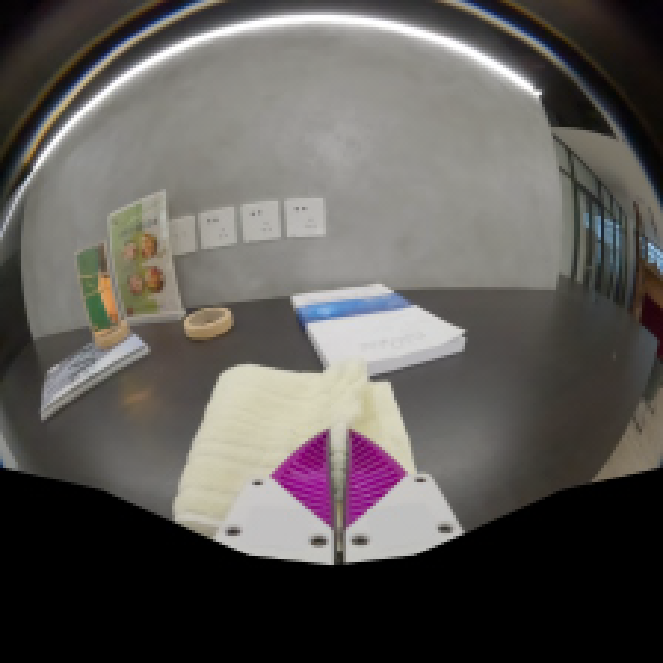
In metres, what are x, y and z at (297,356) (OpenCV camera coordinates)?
(-0.050, 0.037, 0.372)

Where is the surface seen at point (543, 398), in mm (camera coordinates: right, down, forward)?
(273, 87, 239)

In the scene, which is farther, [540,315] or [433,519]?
[540,315]

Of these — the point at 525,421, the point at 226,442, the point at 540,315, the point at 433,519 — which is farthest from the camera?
the point at 540,315

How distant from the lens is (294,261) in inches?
22.89

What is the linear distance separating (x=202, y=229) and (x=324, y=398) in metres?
0.51

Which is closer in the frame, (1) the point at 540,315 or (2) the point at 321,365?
(2) the point at 321,365

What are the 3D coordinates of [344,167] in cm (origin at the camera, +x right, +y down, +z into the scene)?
(2.9, -37.2, 50.4)

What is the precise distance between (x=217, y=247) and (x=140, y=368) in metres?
0.33

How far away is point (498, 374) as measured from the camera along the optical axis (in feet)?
0.98

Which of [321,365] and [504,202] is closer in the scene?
[321,365]

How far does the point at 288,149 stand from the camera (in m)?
0.47

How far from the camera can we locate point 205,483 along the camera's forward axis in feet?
0.46

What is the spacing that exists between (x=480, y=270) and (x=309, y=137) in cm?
57.6

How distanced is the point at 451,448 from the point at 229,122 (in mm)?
728

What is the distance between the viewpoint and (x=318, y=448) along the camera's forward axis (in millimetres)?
124

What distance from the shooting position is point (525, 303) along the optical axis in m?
0.55

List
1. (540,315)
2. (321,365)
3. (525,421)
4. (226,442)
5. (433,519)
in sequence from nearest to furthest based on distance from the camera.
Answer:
1. (433,519)
2. (226,442)
3. (525,421)
4. (321,365)
5. (540,315)

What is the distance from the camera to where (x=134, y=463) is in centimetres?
17.9

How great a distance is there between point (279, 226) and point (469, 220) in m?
0.49

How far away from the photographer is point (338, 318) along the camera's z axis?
0.44 metres

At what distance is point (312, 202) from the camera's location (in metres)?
0.53

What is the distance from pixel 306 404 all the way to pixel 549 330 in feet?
1.71
